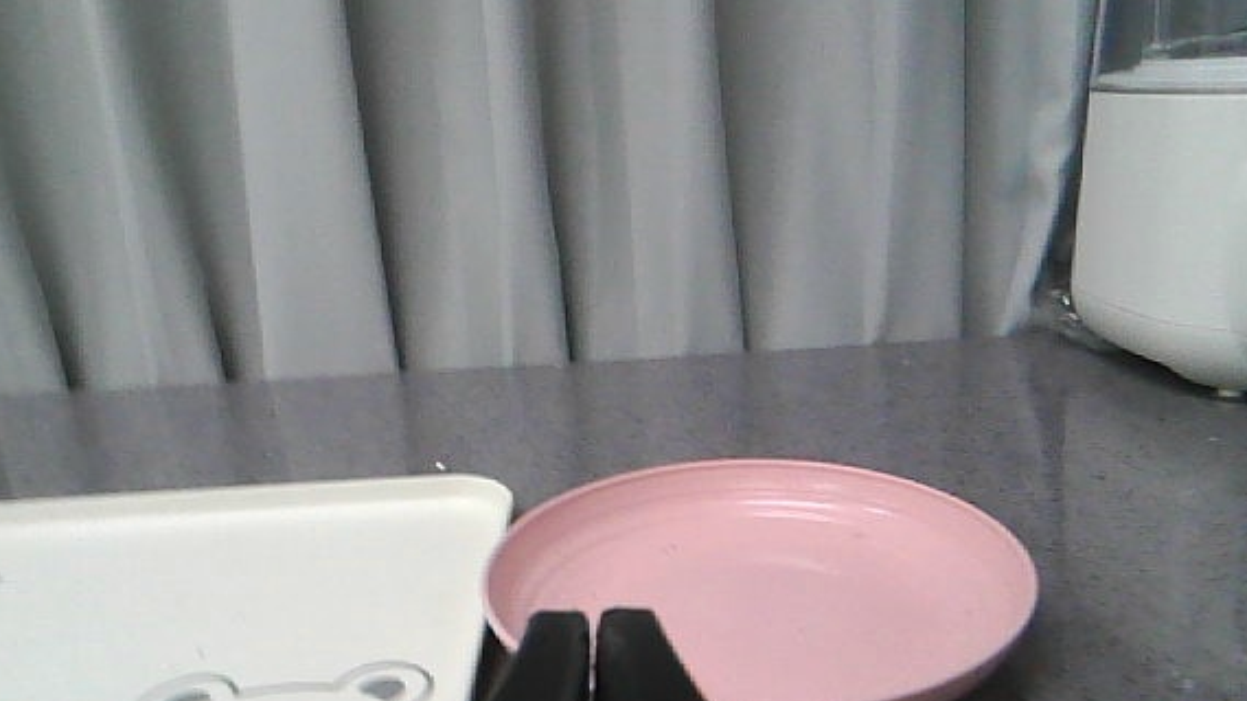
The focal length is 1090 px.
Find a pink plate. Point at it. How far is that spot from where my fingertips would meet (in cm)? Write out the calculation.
Where the fingertips would meet: pixel (594, 690), depth ~ 12.0 cm
Pink plate: pixel (831, 601), depth ~ 41.1 cm
Forward = object depth - fingertip depth = 41.1 - 12.0 = 29.1 cm
Right of the fingertips ~ 9.0 cm
Down from the fingertips ~ 3.9 cm
Distance = sqrt(forward**2 + right**2 + down**2) = sqrt(29.1**2 + 9.0**2 + 3.9**2) = 30.7 cm
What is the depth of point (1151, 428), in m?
0.58
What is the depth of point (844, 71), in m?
0.74
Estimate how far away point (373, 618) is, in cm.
42.6
